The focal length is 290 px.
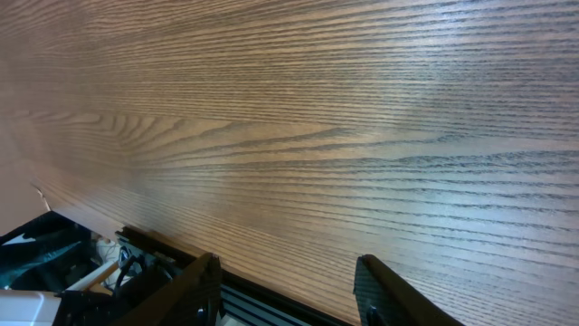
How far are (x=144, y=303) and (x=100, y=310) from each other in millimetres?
357

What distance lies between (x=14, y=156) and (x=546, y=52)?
0.971m

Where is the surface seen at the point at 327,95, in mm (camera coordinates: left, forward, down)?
(-29, 212, -48)

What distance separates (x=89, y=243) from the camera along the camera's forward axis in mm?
3709

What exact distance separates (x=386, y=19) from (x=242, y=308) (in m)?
0.346

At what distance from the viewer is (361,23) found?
181 millimetres

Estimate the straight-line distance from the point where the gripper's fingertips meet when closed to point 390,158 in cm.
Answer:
13.6

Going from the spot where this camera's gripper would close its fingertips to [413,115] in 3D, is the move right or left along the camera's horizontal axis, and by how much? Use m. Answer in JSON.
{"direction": "right", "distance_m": 0.080}

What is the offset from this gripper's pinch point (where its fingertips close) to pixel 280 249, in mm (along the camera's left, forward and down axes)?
(6, 211, 56)

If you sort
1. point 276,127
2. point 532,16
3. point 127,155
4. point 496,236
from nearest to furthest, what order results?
point 532,16, point 496,236, point 276,127, point 127,155

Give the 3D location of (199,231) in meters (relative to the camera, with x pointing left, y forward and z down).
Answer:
(0.114, 0.383, 0.091)

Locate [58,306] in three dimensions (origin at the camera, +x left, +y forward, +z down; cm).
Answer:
(25.0, 31.8, 15.8)

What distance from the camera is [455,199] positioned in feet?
0.625

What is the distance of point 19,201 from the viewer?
0.718 meters

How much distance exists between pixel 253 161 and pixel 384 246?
13.6cm

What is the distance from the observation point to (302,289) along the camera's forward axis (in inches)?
12.25

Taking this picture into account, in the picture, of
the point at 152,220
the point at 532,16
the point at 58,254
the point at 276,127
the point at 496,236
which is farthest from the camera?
the point at 58,254

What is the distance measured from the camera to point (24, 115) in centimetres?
58.7

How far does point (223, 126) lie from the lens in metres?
0.283

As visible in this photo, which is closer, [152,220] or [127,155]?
[127,155]

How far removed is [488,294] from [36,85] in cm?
67.4

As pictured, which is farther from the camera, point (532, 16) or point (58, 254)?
point (58, 254)

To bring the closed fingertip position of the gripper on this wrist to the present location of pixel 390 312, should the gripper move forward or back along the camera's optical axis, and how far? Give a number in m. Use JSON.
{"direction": "back", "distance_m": 0.027}

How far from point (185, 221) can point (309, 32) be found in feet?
0.978

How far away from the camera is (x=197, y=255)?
1.349ft

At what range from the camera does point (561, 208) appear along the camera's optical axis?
161 millimetres

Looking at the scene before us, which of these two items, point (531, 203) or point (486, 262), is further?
point (486, 262)
